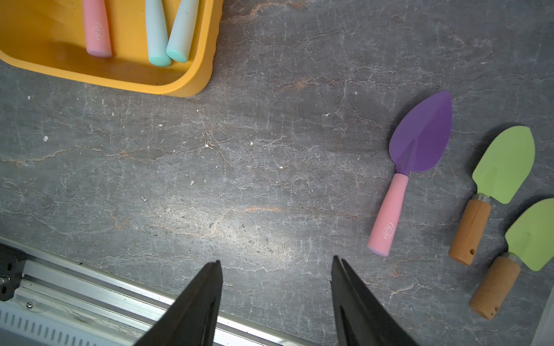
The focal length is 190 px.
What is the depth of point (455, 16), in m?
0.264
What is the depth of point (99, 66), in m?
0.273
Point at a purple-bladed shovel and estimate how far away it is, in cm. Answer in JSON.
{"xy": [418, 143], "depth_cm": 26.4}
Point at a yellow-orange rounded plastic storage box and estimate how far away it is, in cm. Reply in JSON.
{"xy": [43, 45], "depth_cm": 25.2}
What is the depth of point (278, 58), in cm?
27.2
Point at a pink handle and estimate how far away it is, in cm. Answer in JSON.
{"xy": [381, 236], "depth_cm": 24.3}
